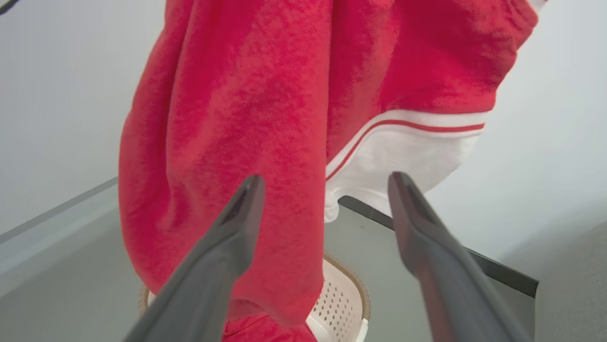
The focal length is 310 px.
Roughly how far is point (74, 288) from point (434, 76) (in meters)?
0.713

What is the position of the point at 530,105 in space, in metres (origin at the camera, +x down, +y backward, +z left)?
(-0.101, -0.465, -0.351)

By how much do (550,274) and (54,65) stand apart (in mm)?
903

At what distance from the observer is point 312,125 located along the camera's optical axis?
0.412ft

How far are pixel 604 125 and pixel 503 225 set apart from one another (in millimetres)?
238

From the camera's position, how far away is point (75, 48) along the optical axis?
1.748 ft

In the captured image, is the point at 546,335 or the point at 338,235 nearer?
the point at 546,335

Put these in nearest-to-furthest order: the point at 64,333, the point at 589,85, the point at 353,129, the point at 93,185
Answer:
the point at 353,129
the point at 589,85
the point at 64,333
the point at 93,185

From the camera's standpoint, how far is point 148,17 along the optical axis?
620 mm

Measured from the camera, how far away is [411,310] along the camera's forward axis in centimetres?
60.7

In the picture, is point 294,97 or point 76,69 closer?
point 294,97

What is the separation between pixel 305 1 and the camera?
11.1cm

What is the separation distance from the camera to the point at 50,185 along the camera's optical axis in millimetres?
581

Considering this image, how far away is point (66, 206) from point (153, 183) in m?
0.616

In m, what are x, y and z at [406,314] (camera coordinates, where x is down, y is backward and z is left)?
(0.279, -0.597, -0.201)

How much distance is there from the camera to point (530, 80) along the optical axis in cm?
45.0

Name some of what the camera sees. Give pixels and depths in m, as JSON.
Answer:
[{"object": "basket", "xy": [347, 319], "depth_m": 0.477}]

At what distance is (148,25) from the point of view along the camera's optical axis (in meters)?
0.626
